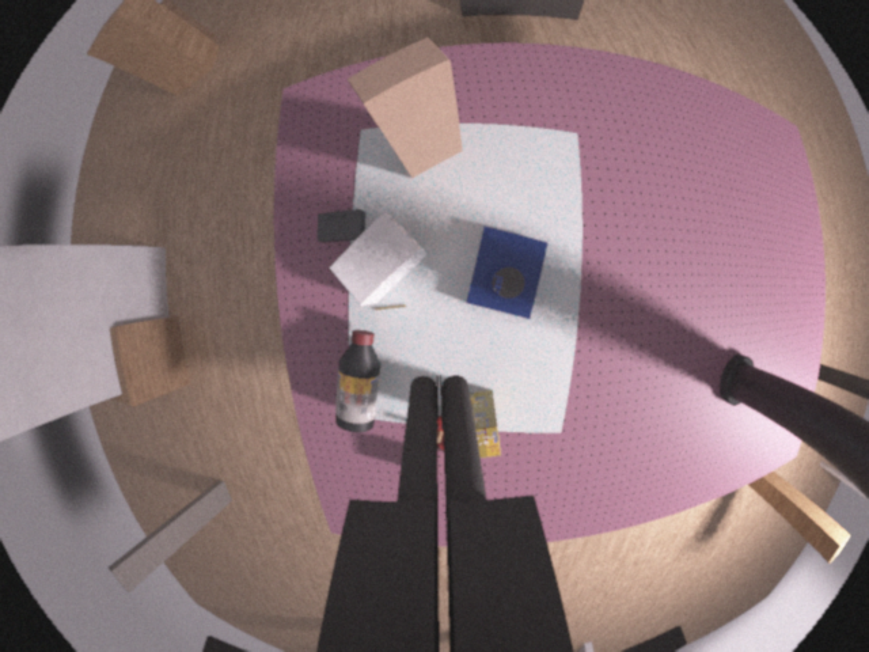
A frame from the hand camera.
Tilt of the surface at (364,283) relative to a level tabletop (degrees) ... 0 deg
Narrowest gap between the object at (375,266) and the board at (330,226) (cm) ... 1.4 centimetres
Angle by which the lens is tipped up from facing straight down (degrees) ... 11 deg
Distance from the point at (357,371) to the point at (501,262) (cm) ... 22.1 centimetres
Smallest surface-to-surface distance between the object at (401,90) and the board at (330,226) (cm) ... 7.9 centimetres
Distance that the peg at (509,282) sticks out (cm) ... 2.4 centimetres
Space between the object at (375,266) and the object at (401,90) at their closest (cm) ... 6.3 centimetres
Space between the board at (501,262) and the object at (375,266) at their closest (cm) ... 6.3 centimetres
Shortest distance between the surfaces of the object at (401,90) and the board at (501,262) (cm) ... 10.9 centimetres
